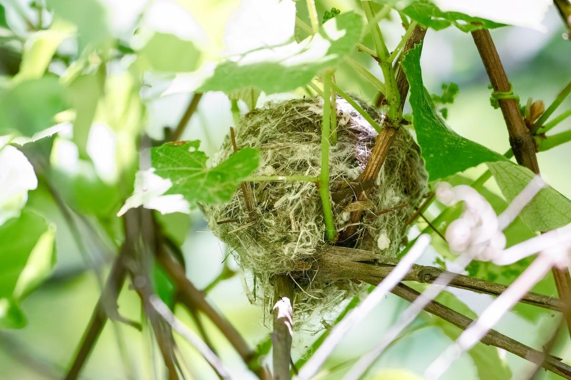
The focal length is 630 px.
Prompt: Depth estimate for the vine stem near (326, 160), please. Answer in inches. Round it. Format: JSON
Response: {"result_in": 8}

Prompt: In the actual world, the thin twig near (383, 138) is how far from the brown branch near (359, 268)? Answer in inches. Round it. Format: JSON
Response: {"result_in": 2}

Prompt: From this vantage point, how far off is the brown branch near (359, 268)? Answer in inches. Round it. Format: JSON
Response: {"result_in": 9}

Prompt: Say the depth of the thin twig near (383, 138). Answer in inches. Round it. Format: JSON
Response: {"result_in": 9}

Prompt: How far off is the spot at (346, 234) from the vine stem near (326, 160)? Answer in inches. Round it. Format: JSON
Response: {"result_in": 2}

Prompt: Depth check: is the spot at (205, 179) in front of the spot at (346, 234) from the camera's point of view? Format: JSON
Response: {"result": true}

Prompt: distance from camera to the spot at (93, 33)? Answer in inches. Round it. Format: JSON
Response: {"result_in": 8}

